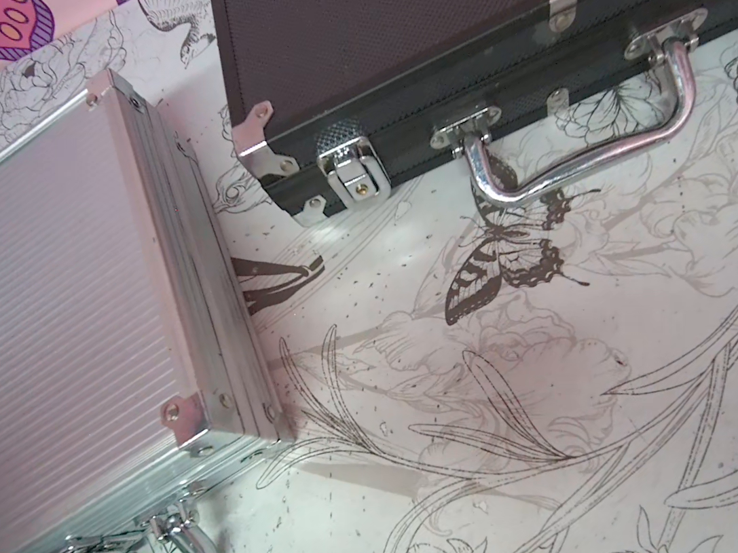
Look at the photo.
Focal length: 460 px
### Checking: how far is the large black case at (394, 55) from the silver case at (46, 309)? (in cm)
19.7 cm

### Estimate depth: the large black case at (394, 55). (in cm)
19.9 cm

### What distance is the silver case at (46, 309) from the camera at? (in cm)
21.9 cm

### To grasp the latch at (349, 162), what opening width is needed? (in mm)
27 mm

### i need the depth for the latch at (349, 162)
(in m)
0.215 m

